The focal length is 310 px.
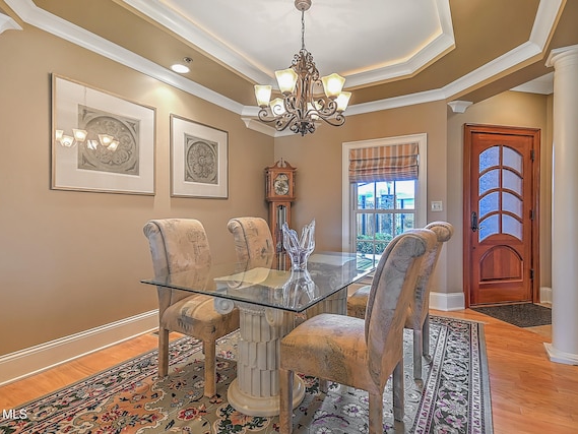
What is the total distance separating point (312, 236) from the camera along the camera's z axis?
2240 millimetres

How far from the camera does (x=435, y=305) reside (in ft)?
11.5

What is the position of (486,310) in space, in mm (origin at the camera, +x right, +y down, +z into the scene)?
(2237, 1058, 3460)

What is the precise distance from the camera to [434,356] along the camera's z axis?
234 centimetres

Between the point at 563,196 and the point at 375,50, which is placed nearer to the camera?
the point at 563,196

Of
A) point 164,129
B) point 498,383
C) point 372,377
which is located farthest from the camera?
point 164,129

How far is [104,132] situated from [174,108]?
79 cm

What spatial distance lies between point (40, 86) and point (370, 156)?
127 inches

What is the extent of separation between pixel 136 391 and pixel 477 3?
10.8 ft

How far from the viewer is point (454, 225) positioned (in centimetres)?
354

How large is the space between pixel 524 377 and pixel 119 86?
12.4 feet

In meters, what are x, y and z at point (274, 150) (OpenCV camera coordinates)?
(-0.20, -0.98, 4.61)

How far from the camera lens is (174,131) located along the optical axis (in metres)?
3.15

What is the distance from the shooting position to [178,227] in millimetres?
2281

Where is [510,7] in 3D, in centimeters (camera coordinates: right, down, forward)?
(146, -138, 200)

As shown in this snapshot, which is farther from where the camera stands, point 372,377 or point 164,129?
point 164,129

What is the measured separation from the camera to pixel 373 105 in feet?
12.6

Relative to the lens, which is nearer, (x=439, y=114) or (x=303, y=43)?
(x=303, y=43)

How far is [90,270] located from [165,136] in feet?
4.52

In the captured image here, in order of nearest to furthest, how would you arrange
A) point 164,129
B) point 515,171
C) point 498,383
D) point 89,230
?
1. point 498,383
2. point 89,230
3. point 164,129
4. point 515,171

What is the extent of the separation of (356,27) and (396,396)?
2.67 m

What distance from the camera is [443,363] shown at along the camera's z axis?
223 centimetres

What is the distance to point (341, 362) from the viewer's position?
138 cm
